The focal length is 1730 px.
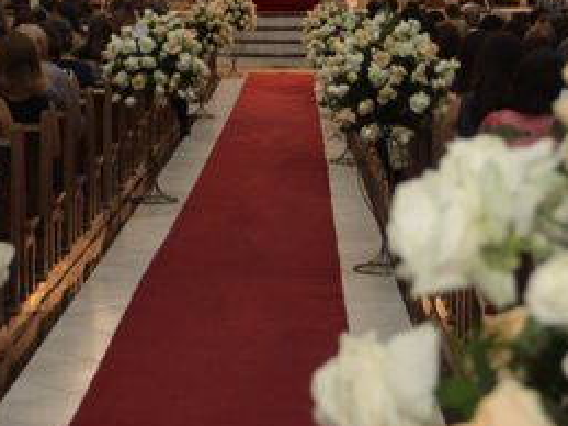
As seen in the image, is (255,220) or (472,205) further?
(255,220)

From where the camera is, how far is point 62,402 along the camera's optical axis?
6190mm

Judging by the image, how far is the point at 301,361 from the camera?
22.5 feet

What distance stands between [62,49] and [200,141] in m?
3.29

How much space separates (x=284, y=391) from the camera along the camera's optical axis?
20.8 feet

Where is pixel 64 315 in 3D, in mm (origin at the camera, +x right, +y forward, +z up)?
(-978, 7698, -455)

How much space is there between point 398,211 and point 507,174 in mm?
104

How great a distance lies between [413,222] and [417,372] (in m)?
0.14

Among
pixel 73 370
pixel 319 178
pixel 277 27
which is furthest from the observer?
pixel 277 27

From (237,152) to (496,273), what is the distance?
12707 millimetres

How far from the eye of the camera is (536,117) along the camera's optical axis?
5412 mm

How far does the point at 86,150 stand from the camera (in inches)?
362

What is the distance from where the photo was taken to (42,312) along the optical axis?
7.43 metres

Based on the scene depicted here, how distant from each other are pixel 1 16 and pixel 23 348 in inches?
294

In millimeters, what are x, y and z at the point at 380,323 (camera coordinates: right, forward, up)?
(421, 7601, -484)

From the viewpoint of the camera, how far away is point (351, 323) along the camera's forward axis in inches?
299

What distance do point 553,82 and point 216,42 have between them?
11.0 m

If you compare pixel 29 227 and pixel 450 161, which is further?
pixel 29 227

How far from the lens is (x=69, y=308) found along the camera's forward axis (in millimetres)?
7846

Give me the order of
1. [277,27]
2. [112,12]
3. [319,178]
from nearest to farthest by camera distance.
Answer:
[319,178] < [112,12] < [277,27]

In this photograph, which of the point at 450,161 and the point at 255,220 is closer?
the point at 450,161

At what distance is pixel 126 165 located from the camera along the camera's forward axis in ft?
36.7

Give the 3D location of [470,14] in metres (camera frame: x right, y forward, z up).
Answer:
(1.55, 14.44, 1.65)
